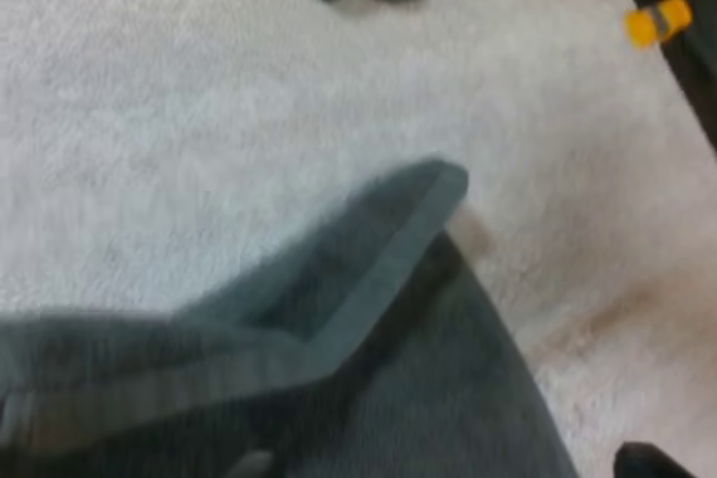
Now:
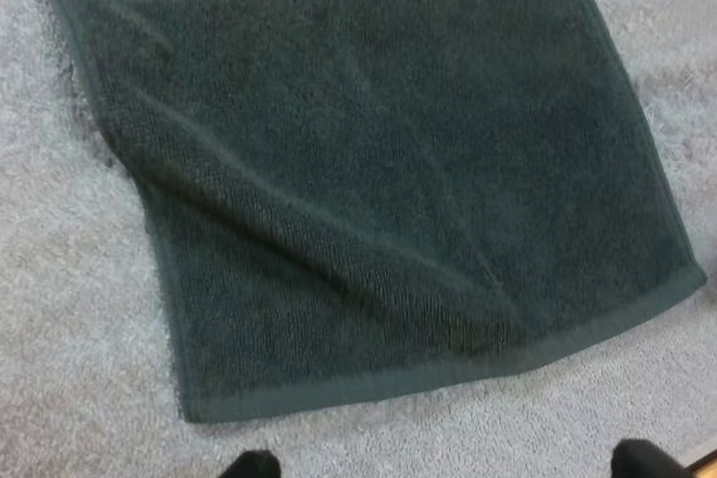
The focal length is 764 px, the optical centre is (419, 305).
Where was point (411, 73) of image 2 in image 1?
[309, 403]
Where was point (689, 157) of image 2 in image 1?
[581, 421]
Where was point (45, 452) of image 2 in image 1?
out of view
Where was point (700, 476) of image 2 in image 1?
out of view
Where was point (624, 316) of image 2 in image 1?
out of view
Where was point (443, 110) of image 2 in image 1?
[347, 438]
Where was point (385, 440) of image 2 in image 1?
out of view
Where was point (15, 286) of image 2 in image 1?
out of view
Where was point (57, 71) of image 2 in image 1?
out of view
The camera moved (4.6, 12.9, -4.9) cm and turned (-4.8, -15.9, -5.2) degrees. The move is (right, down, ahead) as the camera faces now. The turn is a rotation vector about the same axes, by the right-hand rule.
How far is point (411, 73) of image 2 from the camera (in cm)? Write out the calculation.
Same point in image 1: (309, 403)
Lens distortion: small
Without the rotation = (309, 403) rotated by (4.8, 15.9, 5.2) degrees = (517, 337)
Shift in y = 337 - 73 = 264 px
Pixels from centre = 337 - 305 = 32 px
Depth = (focal length × move down - pixels from centre × move ahead) / shift = (764 × 12.9 - 32 × (-4.9)) / 264 = (9855.6 - (-156.8)) / 264 = 10012.4 / 264 = 37.9 cm
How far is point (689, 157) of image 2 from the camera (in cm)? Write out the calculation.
Same point in image 1: (581, 421)
Lens distortion: small
Without the rotation = (581, 421) rotated by (4.8, 15.9, 5.2) degrees = (810, 390)
Shift in y = 390 - 157 = 233 px
Pixels from centre = 390 - 305 = 85 px
Depth = (focal length × move down - pixels from centre × move ahead) / shift = (764 × 12.9 - 85 × (-4.9)) / 233 = (9855.6 - (-416.5)) / 233 = 10272.1 / 233 = 44.1 cm
